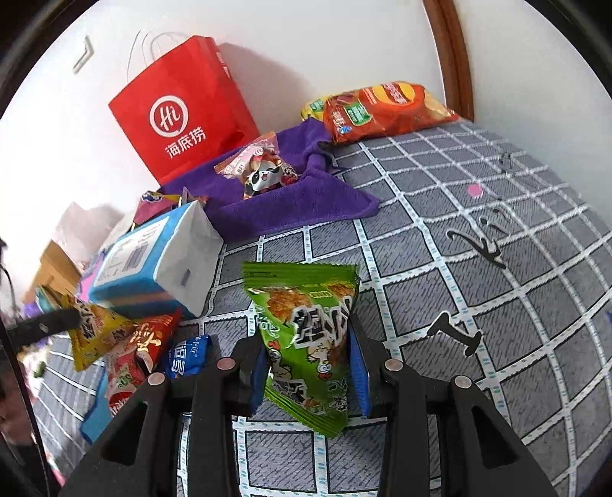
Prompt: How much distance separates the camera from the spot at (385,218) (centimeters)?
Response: 17.5

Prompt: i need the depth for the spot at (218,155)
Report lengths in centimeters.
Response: 38.5

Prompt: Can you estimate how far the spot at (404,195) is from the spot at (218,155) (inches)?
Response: 13.8

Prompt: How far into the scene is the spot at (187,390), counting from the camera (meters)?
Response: 0.065

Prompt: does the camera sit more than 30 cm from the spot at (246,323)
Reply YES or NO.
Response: NO

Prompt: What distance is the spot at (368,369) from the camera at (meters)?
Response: 0.074

